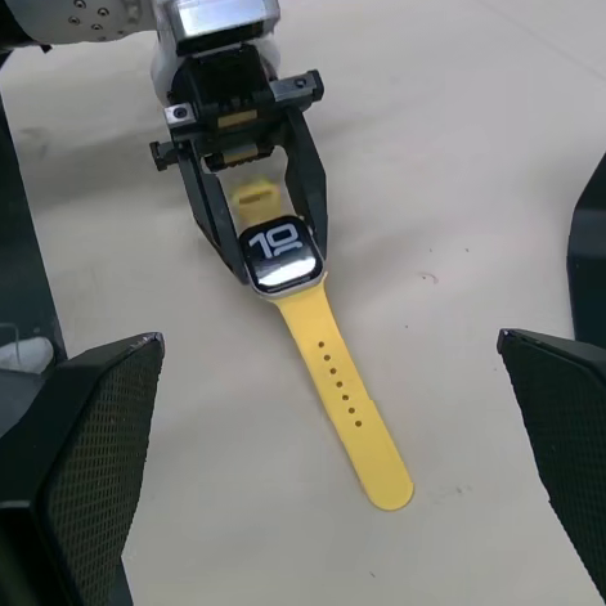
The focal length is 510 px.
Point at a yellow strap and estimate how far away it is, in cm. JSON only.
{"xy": [381, 471], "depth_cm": 21.9}
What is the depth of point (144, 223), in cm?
31.9
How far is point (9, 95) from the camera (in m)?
0.411
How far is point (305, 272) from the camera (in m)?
0.233
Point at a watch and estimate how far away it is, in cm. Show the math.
Location: (284, 261)
Endpoints: (245, 185), (401, 507)
Apparent span = sqrt((401 - 245)^2 + (507 - 185)^2) = 358 px
Physical span: about 17.6 cm
Distance from the camera = focal length * physical span / apparent span = 510 * 17.6 / 358 = 25.1 cm
